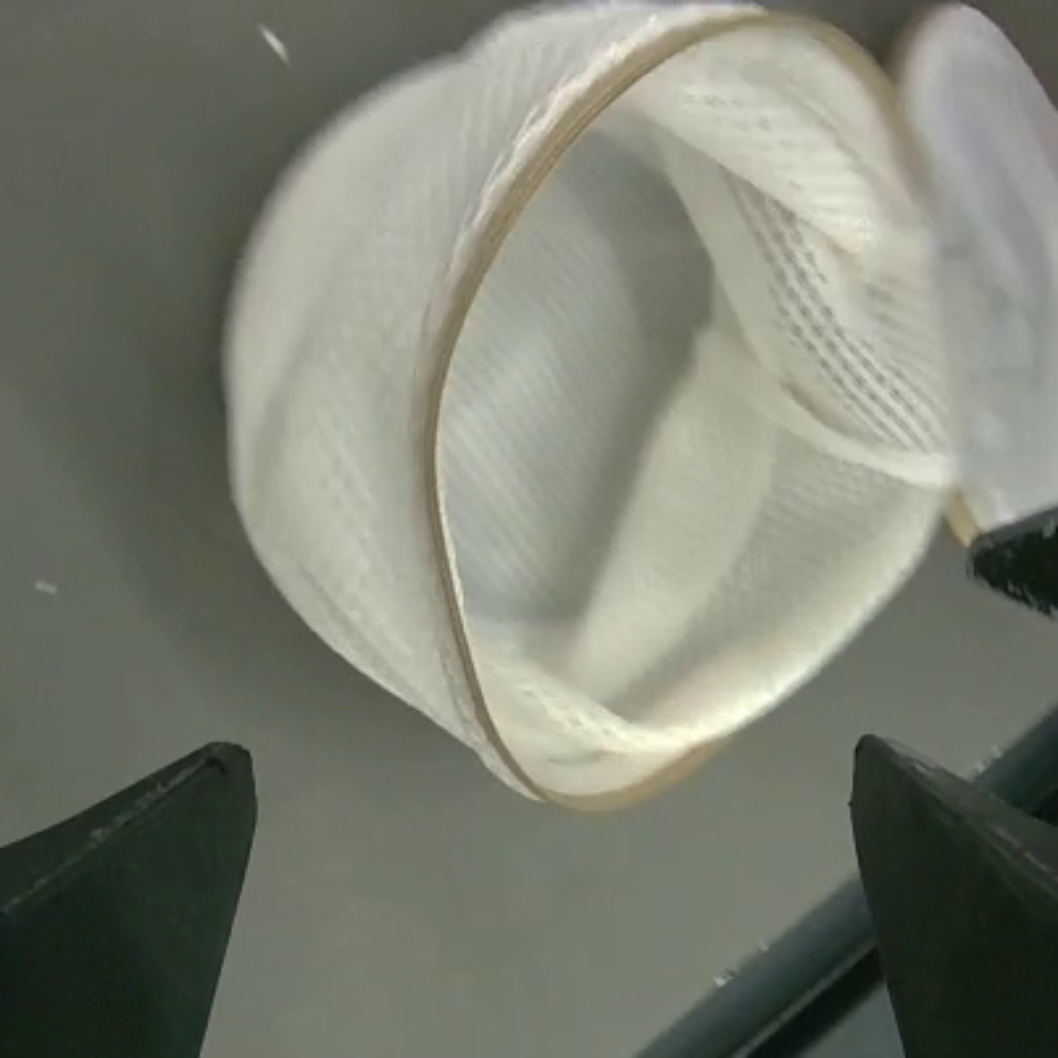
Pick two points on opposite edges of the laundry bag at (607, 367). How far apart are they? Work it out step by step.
Physical span: about 19.0 cm
Edges: (394, 83), (826, 659)
Span in the image = sqrt((826 - 394)^2 + (659 - 83)^2) = 720 px
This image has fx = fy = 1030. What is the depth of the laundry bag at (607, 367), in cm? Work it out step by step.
Distance = focal length * physical span / span in the image = 1030 * 19.0 / 720 = 27.2 cm
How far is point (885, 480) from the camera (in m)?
0.29
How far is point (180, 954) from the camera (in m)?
0.12
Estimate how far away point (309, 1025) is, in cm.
28.5
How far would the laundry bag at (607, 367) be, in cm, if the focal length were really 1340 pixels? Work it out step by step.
Distance = focal length * physical span / span in the image = 1340 * 19.0 / 720 = 35.4 cm
